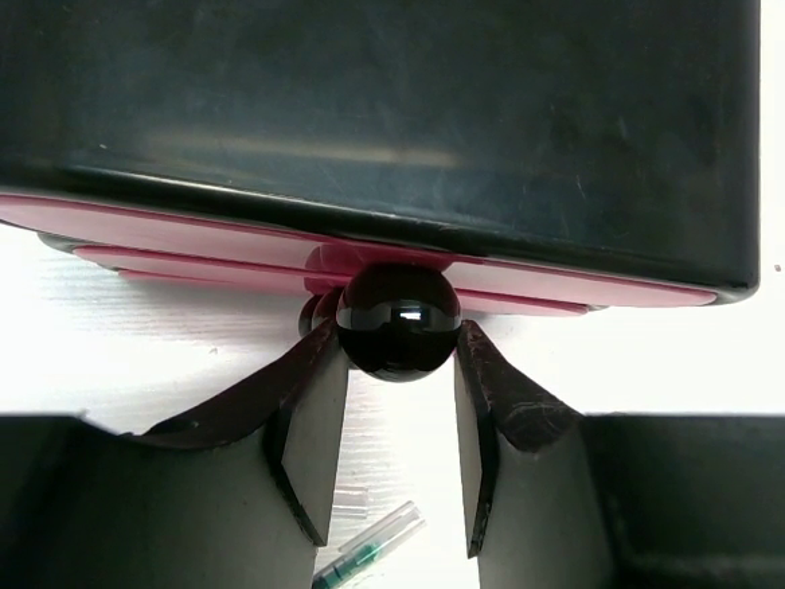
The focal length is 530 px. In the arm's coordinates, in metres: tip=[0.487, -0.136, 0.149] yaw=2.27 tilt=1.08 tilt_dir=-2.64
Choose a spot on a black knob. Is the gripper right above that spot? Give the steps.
Black knob: at (398, 309)
Spot straight below the gripper: (401, 330)
Error right in the image ≈ -0.009 m
Error up in the image ≈ 0.003 m
Image right, in the arm's axes = (cos(yaw), sin(yaw)) = (cos(2.27), sin(2.27)) = (-0.644, 0.765)
Image up, in the arm's axes = (-sin(yaw), cos(yaw)) = (-0.765, -0.644)
Move = error right × image right + error up × image up = -0.009 × (-0.644, 0.765) + 0.003 × (-0.765, -0.644) = (0.004, -0.009) m
New position = tip + move = (0.487, -0.136) + (0.004, -0.009) = (0.491, -0.145) m
Distance to move = √(0.004² + (-0.009)²) = 0.010 m
Lined up (within 0.02 m)? 0.010 < 0.02, so yes
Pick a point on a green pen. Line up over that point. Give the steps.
Green pen: at (371, 545)
Spot straight below the gripper: (401, 330)
Error right in the image ≈ 0.026 m (as if seen from straight overhead; perspective puts the point's pixel left of the landing spot)
Error up in the image ≈ -0.103 m
Image right, in the arm's axes = (cos(yaw), sin(yaw)) = (cos(2.27), sin(2.27)) = (-0.644, 0.765)
Image up, in the arm's axes = (-sin(yaw), cos(yaw)) = (-0.765, -0.644)
Move = error right × image right + error up × image up = 0.026 × (-0.644, 0.765) + (-0.103) × (-0.765, -0.644) = (0.062, 0.086) m
New position = tip + move = (0.487, -0.136) + (0.062, 0.086) = (0.549, -0.050) m
Distance to move = √(0.062² + 0.086²) = 0.106 m
Lined up before moving (within 0.02 m)? 0.106 ≥ 0.02, so no
